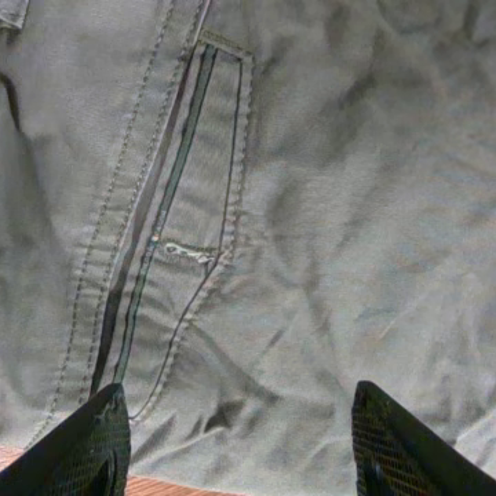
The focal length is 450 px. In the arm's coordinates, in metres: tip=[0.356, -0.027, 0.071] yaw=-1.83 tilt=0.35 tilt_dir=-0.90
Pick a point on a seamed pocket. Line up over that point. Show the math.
Seamed pocket: pixel (181, 236)
Going straight down, the gripper lands at: (198, 303)
Offset right in the image ≈ -0.005 m
Offset up in the image ≈ 0.024 m
Image right, in the arm's axes = (cos(yaw), sin(yaw)) = (cos(-1.83), sin(-1.83)) = (-0.256, -0.967)
Image up, in the arm's axes = (-sin(yaw), cos(yaw)) = (0.967, -0.256)
Move = offset right × image right + offset up × image up = -0.005 × (-0.256, -0.967) + 0.024 × (0.967, -0.256) = (0.024, -0.001) m
Target = tip + move = (0.356, -0.027) + (0.024, -0.001) = (0.380, -0.028) m
Distance to move = √(0.024² + (-0.001)²) = 0.024 m
Lined up before the move (within 0.02 m)? 0.024 ≥ 0.02, so no
